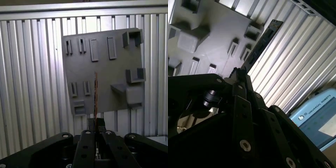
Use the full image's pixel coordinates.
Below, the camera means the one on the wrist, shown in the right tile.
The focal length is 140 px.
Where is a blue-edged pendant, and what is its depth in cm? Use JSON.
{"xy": [321, 120], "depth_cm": 42.8}
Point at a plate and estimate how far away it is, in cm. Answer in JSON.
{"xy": [215, 31], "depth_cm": 33.3}
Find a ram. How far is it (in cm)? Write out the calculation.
Pixel: (263, 40)
Opposite edges: (245, 67), (278, 20)
Size in pixels = √((278 - 245)² + (67 - 20)²) = 57 px
Actual size ≈ 5.8 cm
Depth = focal length × actual size / size in pixels = 140 × 5.8 / 57 = 14.2 cm
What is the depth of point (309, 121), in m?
0.43
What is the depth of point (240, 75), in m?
0.15
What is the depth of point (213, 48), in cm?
35.1
